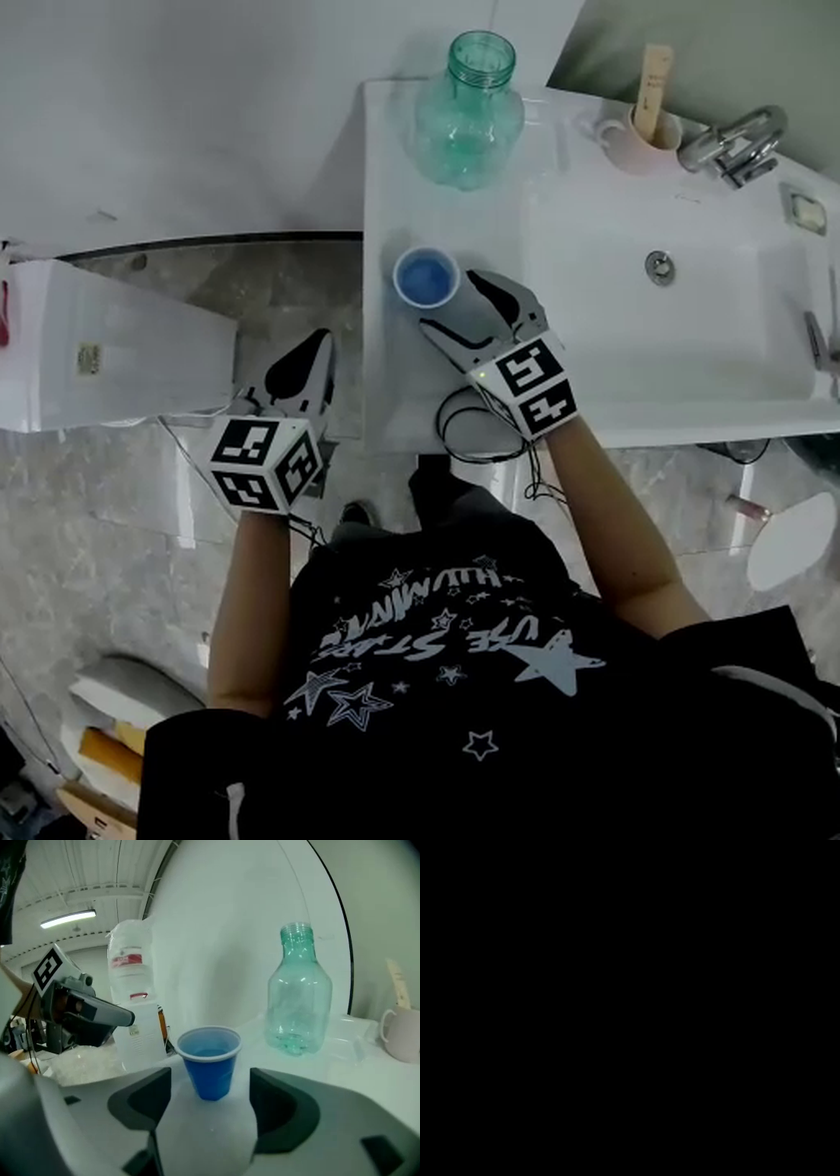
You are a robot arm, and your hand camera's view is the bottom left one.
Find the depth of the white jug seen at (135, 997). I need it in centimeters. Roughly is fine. approximately 60 cm
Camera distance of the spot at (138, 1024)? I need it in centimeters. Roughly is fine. approximately 58 cm
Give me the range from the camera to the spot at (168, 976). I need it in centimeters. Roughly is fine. approximately 116 cm
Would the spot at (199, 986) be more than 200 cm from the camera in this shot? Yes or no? no
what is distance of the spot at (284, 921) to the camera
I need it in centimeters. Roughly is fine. approximately 27 cm
